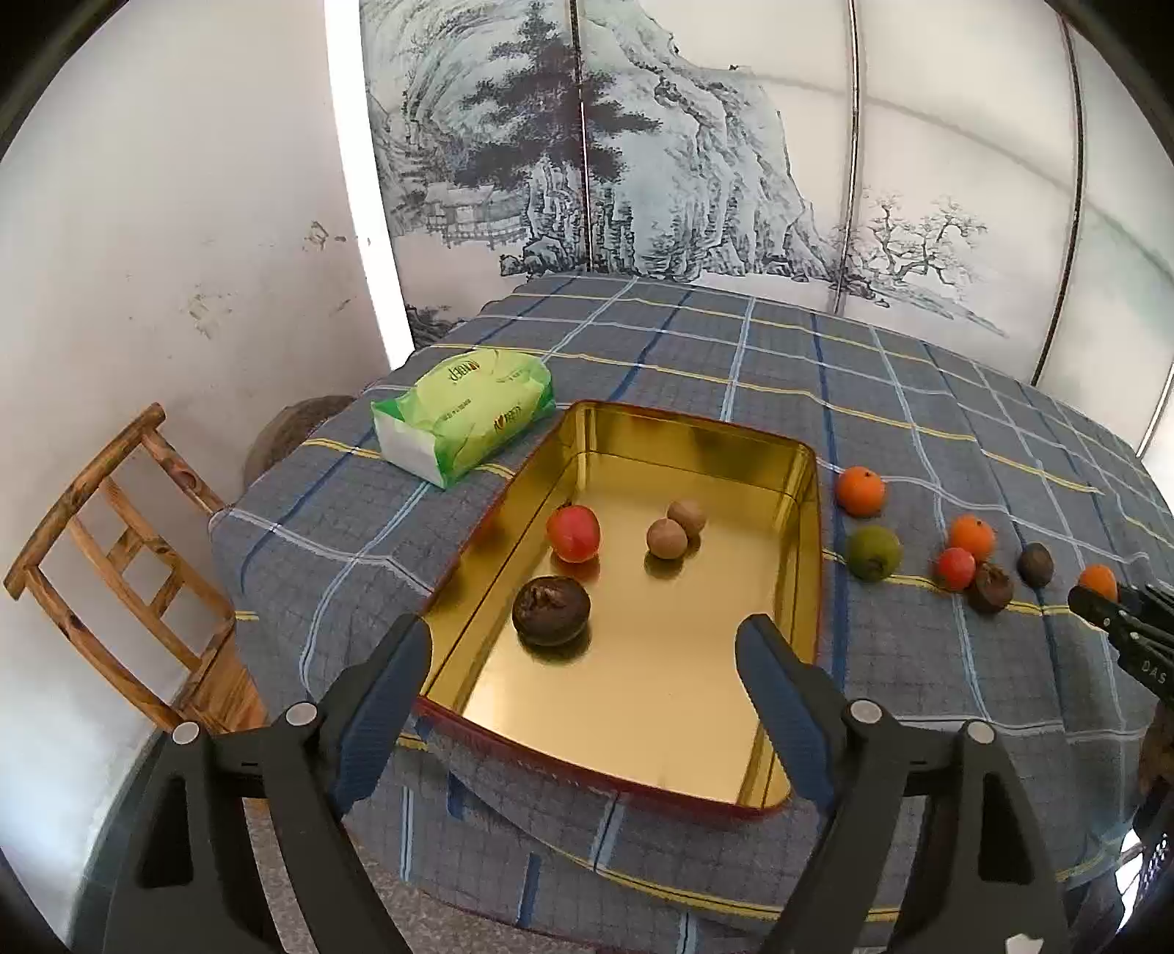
### Give me the depth of the green pack @ (478, 395).
33.5 cm

### Does a 2 cm opening suffice to grasp the red fruit @ (572, 528) across its width?
no

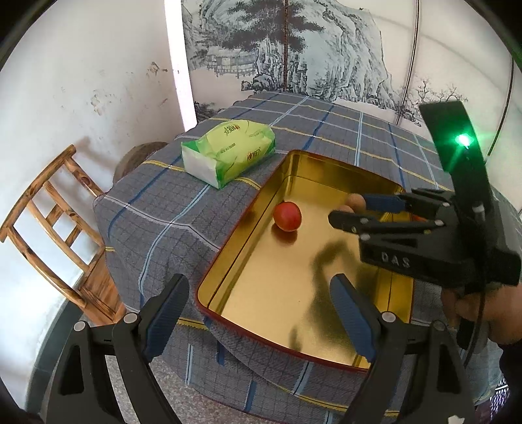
### Give me the depth of the green tissue pack @ (234, 144).
27.4 cm

### Does a 7 cm opening suffice to grasp the red tomato @ (287, 214) across its width?
yes

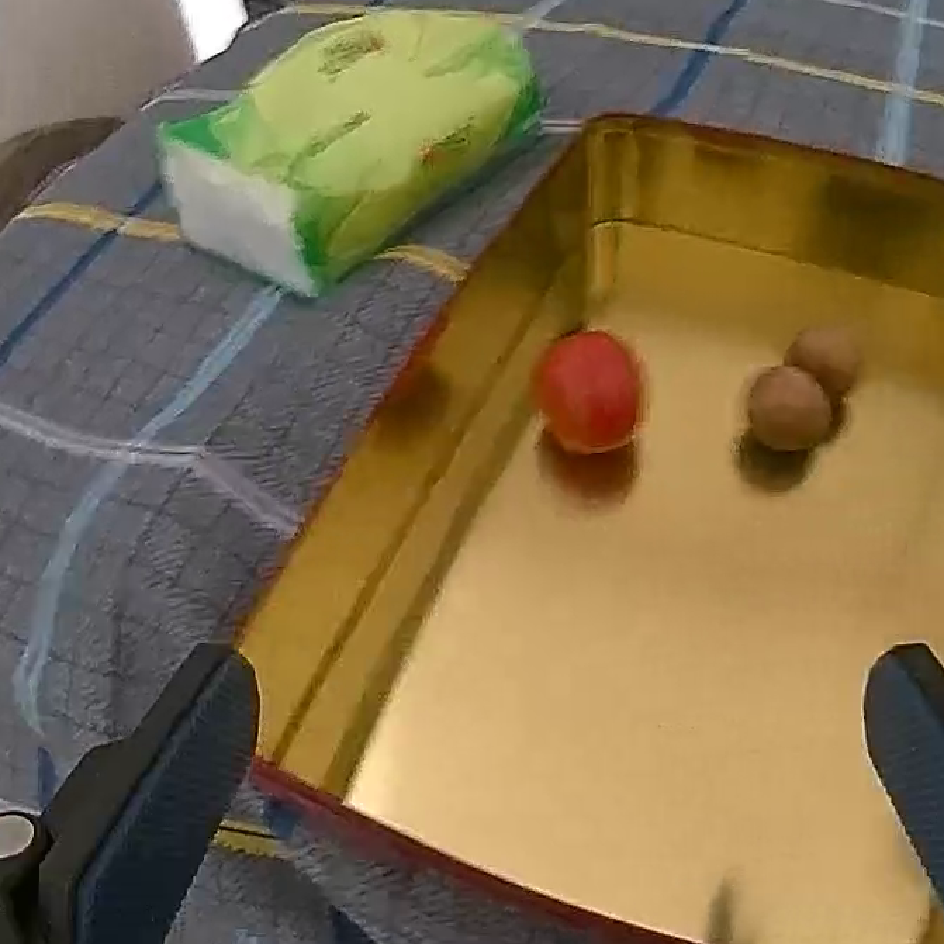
### Give me the depth of the red tomato @ (587, 387).
23.4 cm

